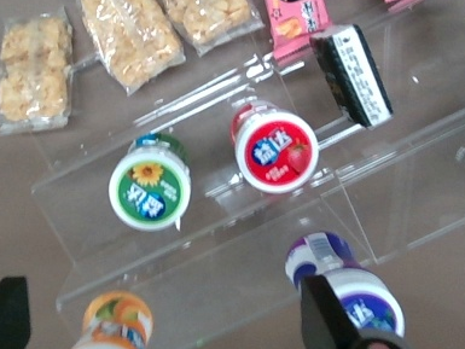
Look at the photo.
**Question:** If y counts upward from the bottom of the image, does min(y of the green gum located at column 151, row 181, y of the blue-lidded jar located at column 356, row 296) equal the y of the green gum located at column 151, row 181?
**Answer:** no

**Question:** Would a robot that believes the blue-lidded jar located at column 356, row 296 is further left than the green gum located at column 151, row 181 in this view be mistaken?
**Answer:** yes

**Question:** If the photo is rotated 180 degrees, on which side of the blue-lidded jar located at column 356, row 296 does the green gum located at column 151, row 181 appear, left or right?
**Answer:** right

